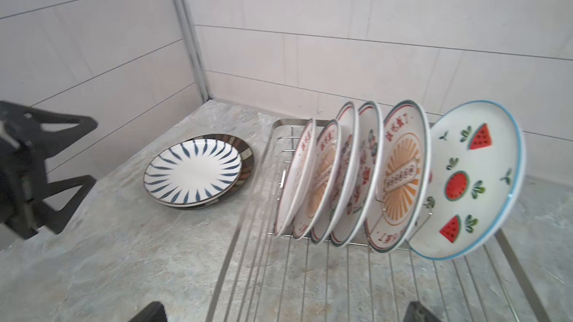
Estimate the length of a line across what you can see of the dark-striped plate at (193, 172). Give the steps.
Real size ≈ 19.7 cm
Edge pixels: (146, 188), (240, 157)
Size in pixels = √((240 - 146)² + (188 - 157)²) = 99 px
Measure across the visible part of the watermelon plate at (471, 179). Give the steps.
Real size ≈ 18.0 cm
Edge pixels: (455, 257), (489, 101)
Size in pixels = √((489 - 455)² + (257 - 101)²) = 160 px
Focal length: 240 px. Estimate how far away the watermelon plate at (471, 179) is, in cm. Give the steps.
Depth = focal length × real size / size in pixels = 240 × 18.0 / 160 = 27.0 cm
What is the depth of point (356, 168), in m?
0.27
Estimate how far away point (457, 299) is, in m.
0.34
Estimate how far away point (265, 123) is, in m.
0.68
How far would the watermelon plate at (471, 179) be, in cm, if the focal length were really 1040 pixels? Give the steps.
Depth = focal length × real size / size in pixels = 1040 × 18.0 / 160 = 117.0 cm
